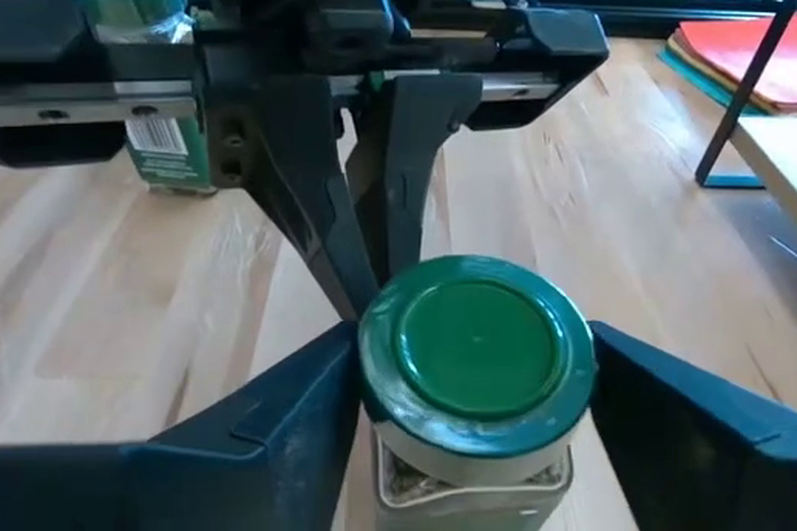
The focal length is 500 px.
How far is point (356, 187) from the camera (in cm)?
16.3
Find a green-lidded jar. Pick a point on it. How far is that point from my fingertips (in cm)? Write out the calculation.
Where the fingertips would meet: pixel (476, 341), depth ≈ 10.9 cm
Green-lidded jar: pixel (478, 363), depth ≈ 8.9 cm
Forward = object depth - fingertip depth = 8.9 - 10.9 = -2.0 cm
Right of the fingertips ≈ -0.2 cm
Down from the fingertips ≈ 0.0 cm
Distance = √(forward² + right² + down²) = √((-2.0)² + (-0.2)² + 0.0²) = 2.0 cm
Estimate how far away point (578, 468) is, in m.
0.184
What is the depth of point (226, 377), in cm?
20.3
